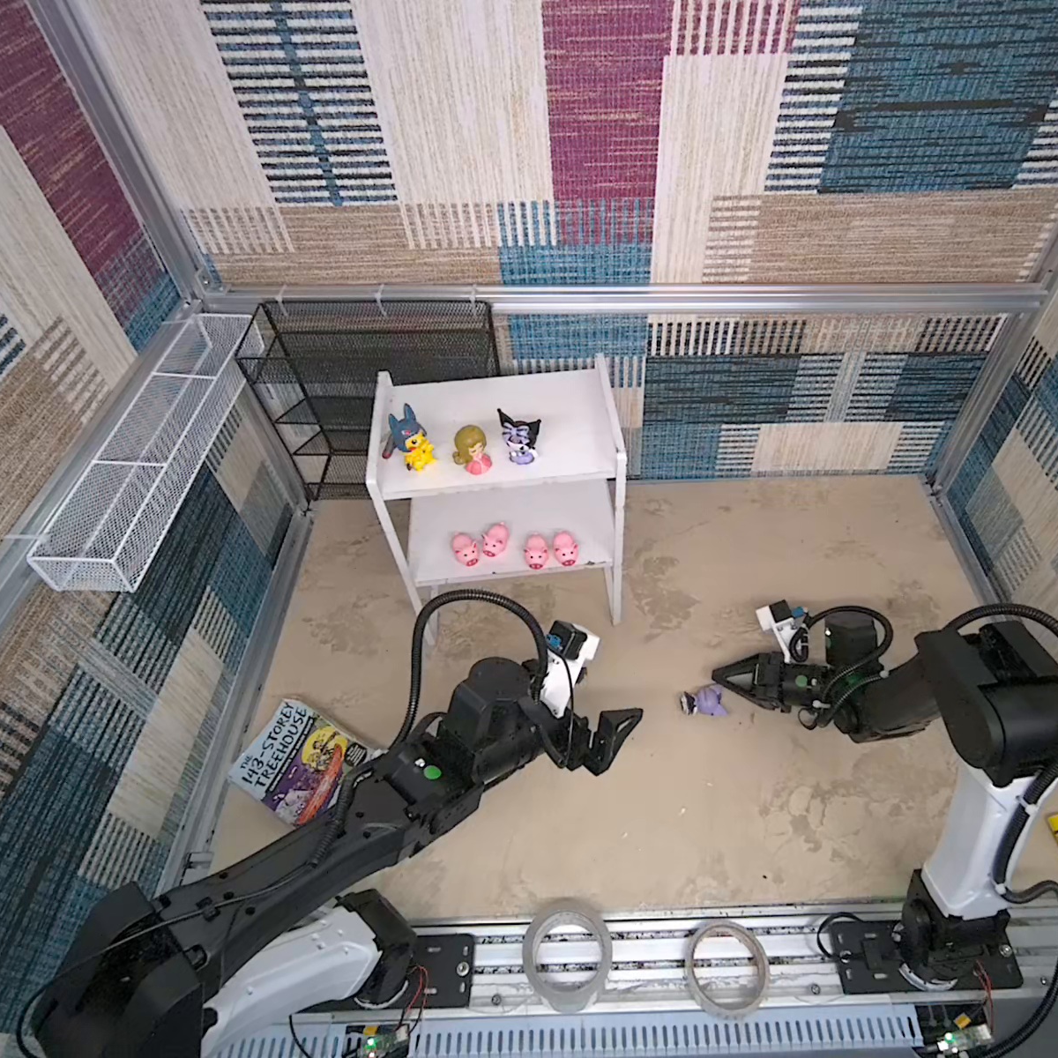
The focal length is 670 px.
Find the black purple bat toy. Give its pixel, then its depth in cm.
(519, 435), 74.9 cm
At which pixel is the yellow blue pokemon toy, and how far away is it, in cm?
(407, 437), 75.1 cm
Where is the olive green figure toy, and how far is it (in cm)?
(470, 453), 76.2 cm
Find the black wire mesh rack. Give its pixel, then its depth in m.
(324, 363), 1.058 m
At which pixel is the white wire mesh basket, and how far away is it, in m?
(109, 531), 0.721 m
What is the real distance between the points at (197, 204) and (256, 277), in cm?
10.6
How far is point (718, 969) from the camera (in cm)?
76.0
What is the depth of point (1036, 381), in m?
1.006
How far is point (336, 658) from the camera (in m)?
1.021
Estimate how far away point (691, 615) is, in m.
1.054
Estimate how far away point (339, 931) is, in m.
0.614
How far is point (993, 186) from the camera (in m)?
0.871
